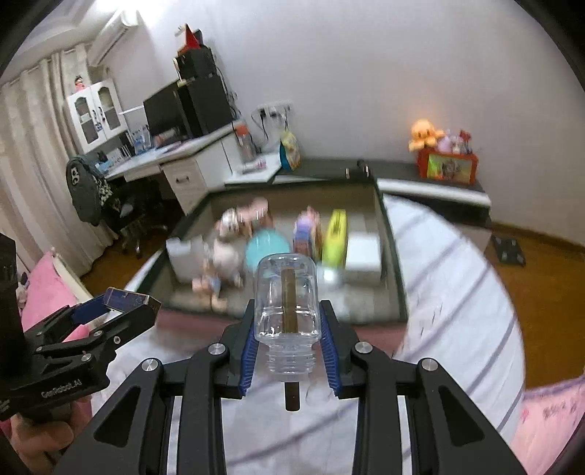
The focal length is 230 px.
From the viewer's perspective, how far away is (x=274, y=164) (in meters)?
1.288

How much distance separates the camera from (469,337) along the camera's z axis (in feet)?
0.508

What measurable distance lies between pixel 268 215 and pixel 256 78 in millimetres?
1308

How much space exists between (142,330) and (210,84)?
1431 millimetres

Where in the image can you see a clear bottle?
[286, 296]

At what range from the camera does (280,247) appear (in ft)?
0.813

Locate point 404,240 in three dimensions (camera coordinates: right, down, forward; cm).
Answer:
(15.1, -1.2, 26.5)

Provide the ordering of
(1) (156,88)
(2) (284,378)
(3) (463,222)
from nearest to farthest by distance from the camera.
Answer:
(2) (284,378)
(3) (463,222)
(1) (156,88)

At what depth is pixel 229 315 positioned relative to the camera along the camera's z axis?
0.576ft

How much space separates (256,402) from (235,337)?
0.406 feet

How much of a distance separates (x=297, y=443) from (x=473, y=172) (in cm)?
127.9

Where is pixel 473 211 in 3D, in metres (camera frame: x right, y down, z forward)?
(0.897, -0.190, 0.806)

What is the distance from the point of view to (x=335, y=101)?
3.487 feet

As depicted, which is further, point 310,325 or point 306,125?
point 306,125

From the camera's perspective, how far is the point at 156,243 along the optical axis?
5.761 ft

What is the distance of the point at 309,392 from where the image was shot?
0.165 meters

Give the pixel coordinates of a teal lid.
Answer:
(267,248)

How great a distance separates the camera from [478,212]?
0.796 m

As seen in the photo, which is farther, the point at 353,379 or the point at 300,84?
the point at 300,84
